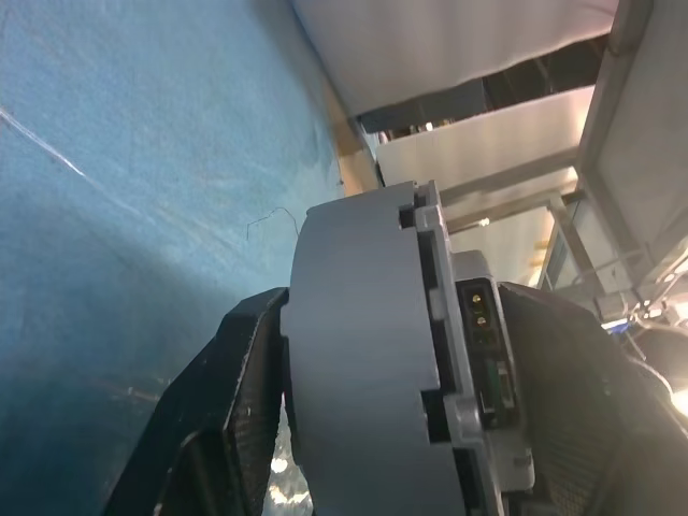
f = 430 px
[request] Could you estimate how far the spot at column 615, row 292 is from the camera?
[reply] 847 mm.
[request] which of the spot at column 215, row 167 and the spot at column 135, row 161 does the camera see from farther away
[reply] The spot at column 215, row 167 is further away.
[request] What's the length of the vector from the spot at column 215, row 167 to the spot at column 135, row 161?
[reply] Somewhere around 61 mm.
